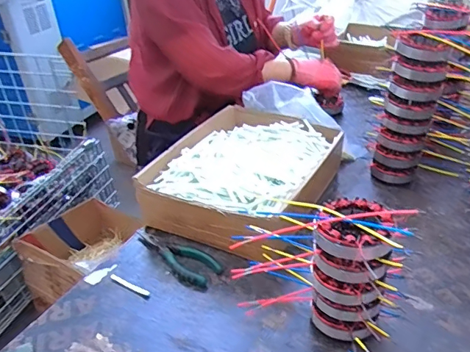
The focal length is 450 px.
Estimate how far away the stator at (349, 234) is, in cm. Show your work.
Edges: (316, 224), (393, 224)
True size: about 8.5 cm
Apparent size = 393 - 316 = 77 px
Distance = focal length * true size / apparent size = 450 * 8.5 / 77 = 49.7 cm
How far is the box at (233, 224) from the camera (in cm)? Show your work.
Edges: (142, 221), (341, 132)
True size: about 37.7 cm
Apparent size = sqrt((341 - 142)^2 + (221 - 132)^2) = 218 px
Distance = focal length * true size / apparent size = 450 * 37.7 / 218 = 77.8 cm
